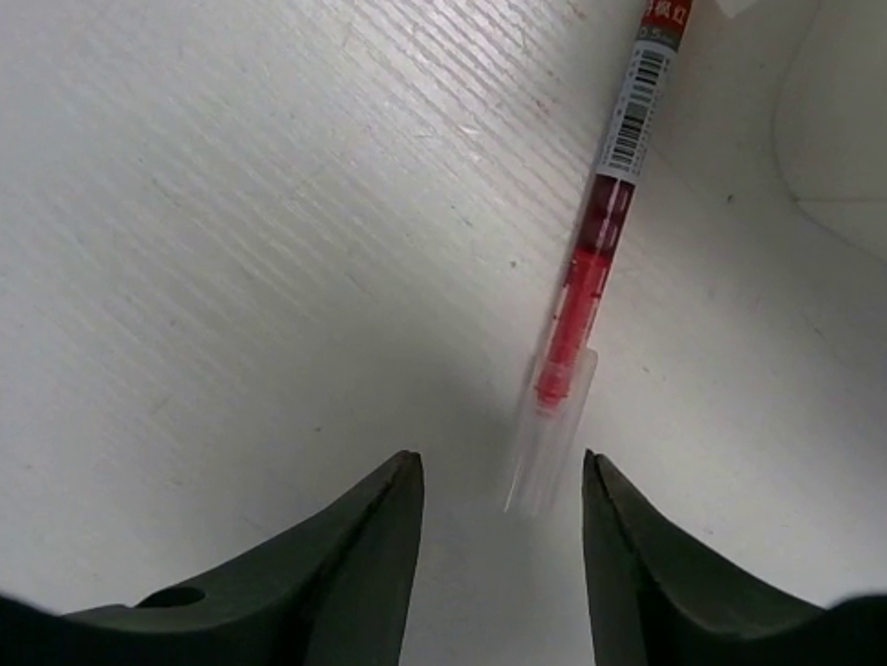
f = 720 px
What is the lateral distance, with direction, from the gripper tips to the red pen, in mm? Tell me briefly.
About 14mm right, I think.
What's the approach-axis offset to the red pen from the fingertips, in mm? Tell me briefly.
31mm from the fingertips.
